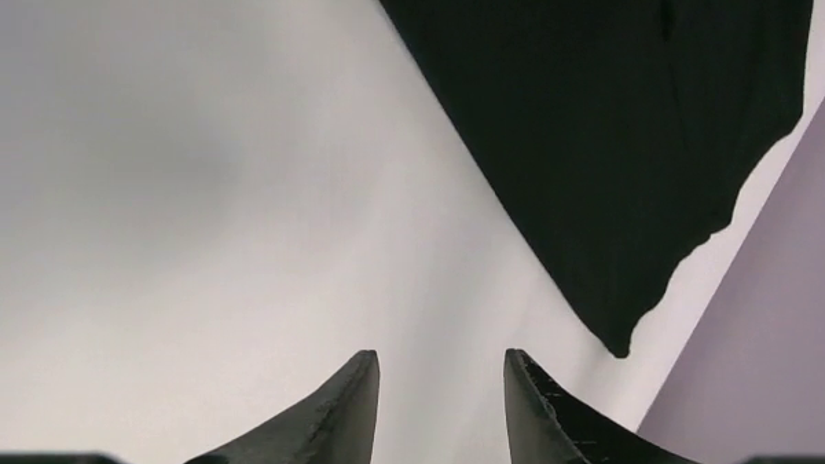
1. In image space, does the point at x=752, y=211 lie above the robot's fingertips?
Yes.
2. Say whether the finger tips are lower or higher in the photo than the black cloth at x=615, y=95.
Lower.
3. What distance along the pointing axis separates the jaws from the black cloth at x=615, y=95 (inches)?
7.0 inches forward.
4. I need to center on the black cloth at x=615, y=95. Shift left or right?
Right!
